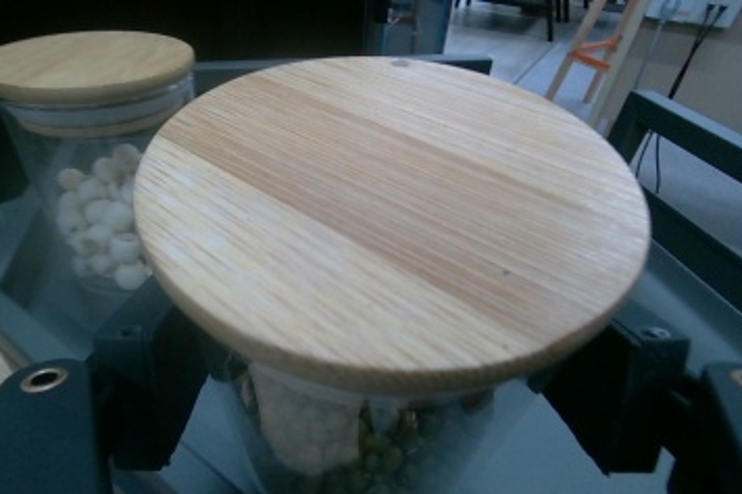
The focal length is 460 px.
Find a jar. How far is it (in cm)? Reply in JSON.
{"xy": [88, 88], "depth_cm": 12.3}
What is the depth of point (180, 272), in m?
0.062
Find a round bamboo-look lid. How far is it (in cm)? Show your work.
Position in the image: (392, 217)
Endpoints: (138, 227), (647, 227)
Size in pixels = 647 − 138 = 509 px
Physical size ≈ 7.5 cm
Distance = focal length × physical size ÷ size in pixels = 460 × 7.5 ÷ 509 = 6.8 cm
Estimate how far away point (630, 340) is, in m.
0.068
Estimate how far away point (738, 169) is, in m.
0.181
